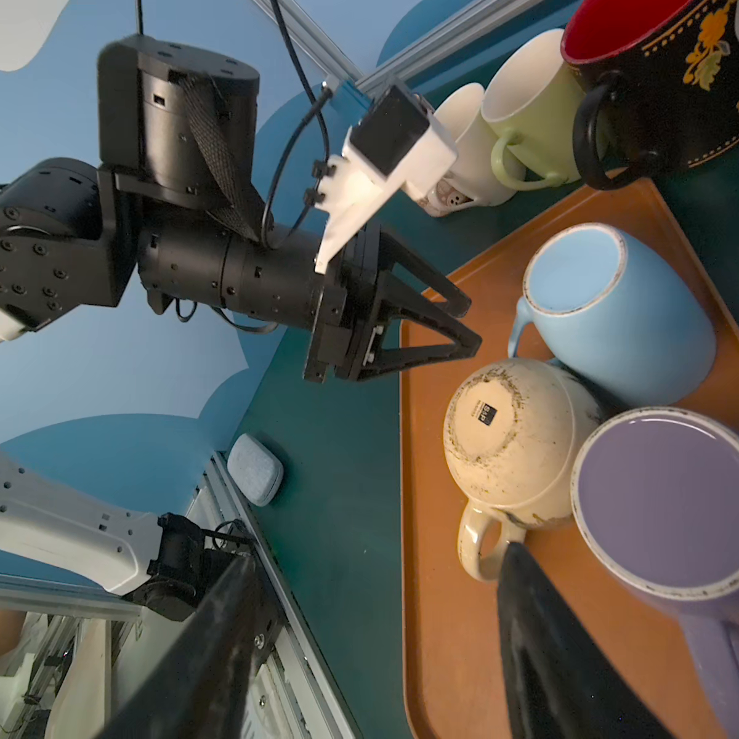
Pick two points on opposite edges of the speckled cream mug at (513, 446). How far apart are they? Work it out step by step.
Actual size ≈ 13.3 cm
Edges: (473, 576), (541, 361)
Size in the image = √((541 − 473)² + (576 − 361)²) = 225 px
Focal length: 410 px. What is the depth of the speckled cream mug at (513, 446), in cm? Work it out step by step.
Distance from the camera = focal length × actual size ÷ size in the image = 410 × 13.3 ÷ 225 = 24.2 cm
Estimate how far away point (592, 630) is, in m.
0.244
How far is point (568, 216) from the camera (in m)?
0.384
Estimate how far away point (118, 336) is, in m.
0.703
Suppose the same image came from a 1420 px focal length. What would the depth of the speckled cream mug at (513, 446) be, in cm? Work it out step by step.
Distance from the camera = focal length × actual size ÷ size in the image = 1420 × 13.3 ÷ 225 = 83.9 cm
